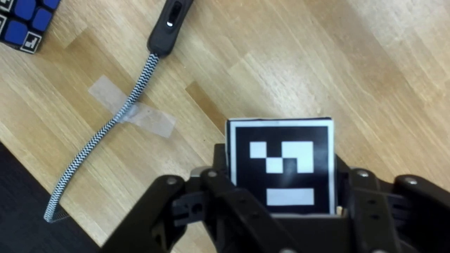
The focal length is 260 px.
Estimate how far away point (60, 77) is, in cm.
20.1
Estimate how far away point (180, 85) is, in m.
0.201
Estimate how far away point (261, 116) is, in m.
0.205
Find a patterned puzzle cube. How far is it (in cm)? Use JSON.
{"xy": [25, 14], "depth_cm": 17.1}
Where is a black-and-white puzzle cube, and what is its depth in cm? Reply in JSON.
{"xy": [280, 149], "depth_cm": 13.4}
